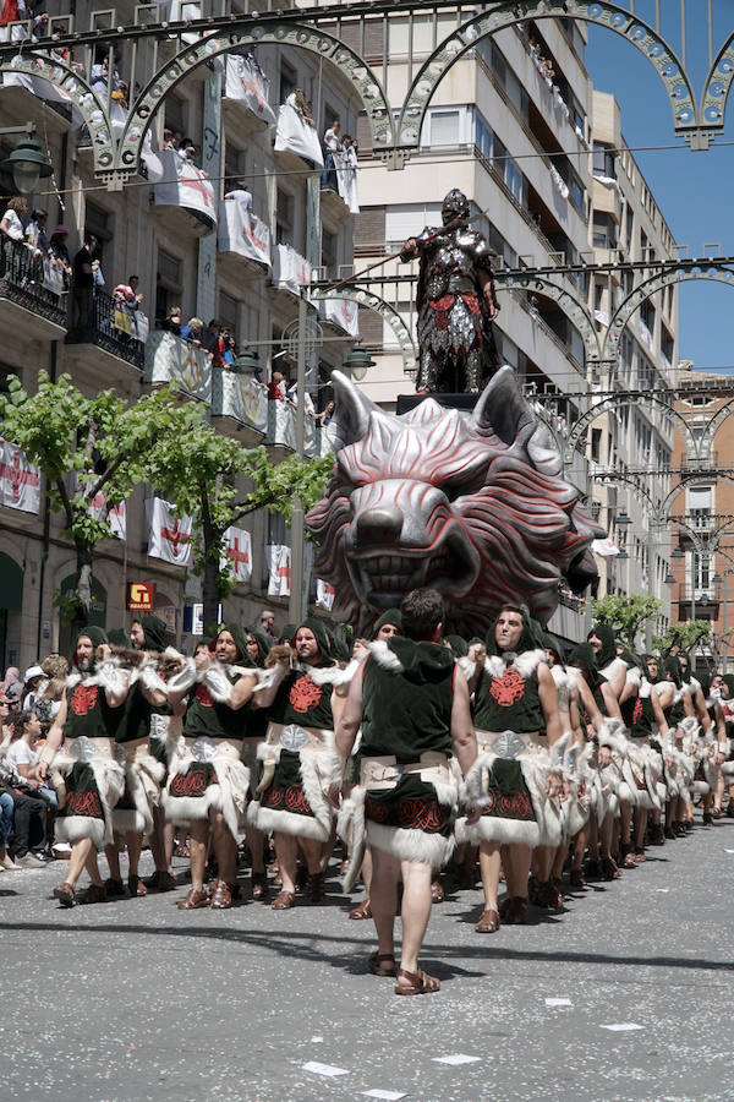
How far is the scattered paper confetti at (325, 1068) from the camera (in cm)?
539.1
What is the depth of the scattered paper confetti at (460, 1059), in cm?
555.9
